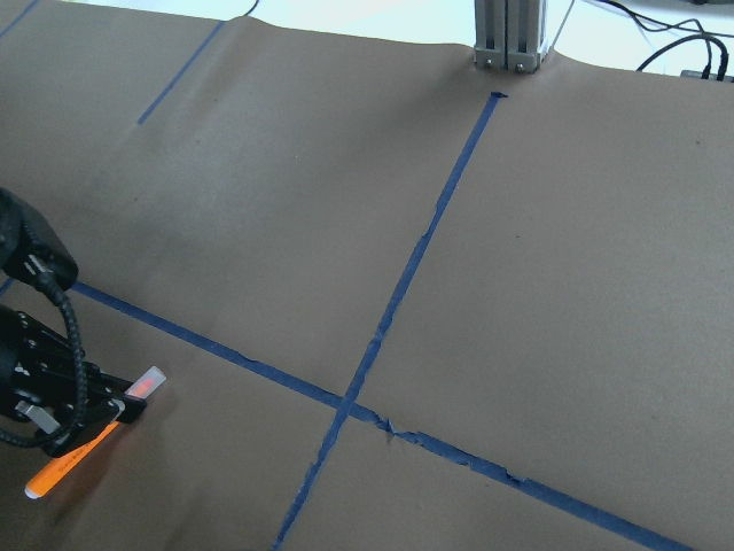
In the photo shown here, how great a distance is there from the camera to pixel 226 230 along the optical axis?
0.525 m

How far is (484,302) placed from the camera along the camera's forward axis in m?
0.425

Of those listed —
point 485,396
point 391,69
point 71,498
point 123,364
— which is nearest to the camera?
point 485,396

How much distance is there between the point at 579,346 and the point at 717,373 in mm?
89

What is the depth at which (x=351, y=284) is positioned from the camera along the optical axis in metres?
0.461

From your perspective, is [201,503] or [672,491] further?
[201,503]

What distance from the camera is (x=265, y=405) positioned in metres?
0.422

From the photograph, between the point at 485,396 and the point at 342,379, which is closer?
the point at 485,396

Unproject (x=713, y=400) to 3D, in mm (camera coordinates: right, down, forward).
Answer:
(231, 84, 353)

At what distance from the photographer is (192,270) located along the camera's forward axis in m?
0.509

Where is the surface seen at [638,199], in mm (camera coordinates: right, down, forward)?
(224, -62, 440)

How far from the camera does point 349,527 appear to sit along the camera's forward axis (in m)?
0.363

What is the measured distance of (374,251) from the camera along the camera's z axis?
1.550ft

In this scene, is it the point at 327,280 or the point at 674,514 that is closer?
the point at 674,514

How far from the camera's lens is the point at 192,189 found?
0.564 m

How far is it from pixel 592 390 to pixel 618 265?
105mm

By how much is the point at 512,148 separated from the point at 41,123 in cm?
59.7

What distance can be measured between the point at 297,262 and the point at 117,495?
0.775 feet

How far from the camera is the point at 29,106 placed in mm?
716

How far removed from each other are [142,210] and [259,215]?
0.456 feet

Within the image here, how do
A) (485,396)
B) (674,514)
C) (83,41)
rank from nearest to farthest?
1. (674,514)
2. (485,396)
3. (83,41)

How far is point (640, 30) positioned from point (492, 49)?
0.910 ft

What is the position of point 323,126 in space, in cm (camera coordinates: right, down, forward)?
(-4.7, -15.7, 56.7)
